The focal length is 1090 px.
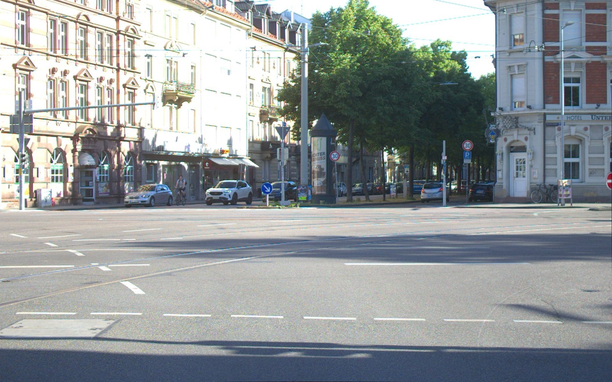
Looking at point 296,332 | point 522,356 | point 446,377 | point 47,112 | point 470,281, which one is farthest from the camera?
point 47,112

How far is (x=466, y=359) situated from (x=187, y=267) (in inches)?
315

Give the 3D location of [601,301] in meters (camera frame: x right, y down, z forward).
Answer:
(3.45, 1.32, 12.66)

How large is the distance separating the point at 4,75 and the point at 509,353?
5330cm

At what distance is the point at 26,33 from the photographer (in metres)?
61.1

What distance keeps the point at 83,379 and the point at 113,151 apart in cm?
6618

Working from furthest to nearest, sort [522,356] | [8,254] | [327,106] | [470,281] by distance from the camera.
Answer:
[327,106], [8,254], [470,281], [522,356]

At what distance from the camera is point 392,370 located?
8.29 metres

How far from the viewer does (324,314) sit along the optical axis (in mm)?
11220

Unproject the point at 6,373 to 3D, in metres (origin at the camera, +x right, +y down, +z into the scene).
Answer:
(-2.12, 1.32, 7.81)

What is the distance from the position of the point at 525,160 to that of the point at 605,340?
50265 mm

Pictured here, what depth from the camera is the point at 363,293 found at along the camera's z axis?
43.5 feet

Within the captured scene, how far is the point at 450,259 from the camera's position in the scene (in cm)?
1798

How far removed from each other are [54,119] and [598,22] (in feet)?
102

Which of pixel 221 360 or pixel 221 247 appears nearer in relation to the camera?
pixel 221 360

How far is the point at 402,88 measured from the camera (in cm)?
6916

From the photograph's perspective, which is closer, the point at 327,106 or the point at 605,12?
the point at 605,12

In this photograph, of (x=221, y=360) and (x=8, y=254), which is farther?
(x=8, y=254)

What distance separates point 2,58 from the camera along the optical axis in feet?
190

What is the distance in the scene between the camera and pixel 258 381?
7.80 meters

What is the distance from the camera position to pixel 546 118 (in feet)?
189

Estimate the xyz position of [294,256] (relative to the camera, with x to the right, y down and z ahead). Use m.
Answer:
(-0.17, 1.15, 18.26)

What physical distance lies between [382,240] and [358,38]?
156ft
